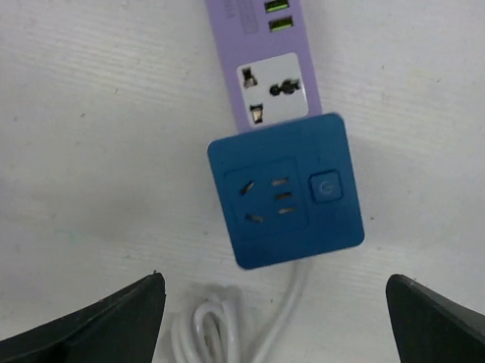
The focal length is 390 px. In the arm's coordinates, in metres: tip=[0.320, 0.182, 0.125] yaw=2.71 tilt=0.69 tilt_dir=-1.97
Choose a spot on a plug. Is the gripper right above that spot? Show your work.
Plug: at (285, 181)
Spot straight below the gripper: (279, 247)
Gap right in the image ≈ 0.003 m
Gap up in the image ≈ 0.037 m
Image right, in the arm's axes = (cos(yaw), sin(yaw)) = (cos(2.71), sin(2.71)) = (-0.908, 0.418)
Image up, in the arm's axes = (-sin(yaw), cos(yaw)) = (-0.418, -0.908)
Move = gap right × image right + gap up × image up = 0.003 × (-0.908, 0.418) + 0.037 × (-0.418, -0.908) = (-0.018, -0.032) m
Target = tip + move = (0.320, 0.182) + (-0.018, -0.032) = (0.302, 0.150) m
Distance to move = √((-0.018)² + (-0.032)²) = 0.037 m
Lined up (within 0.02 m)? 0.037 ≥ 0.02, so no
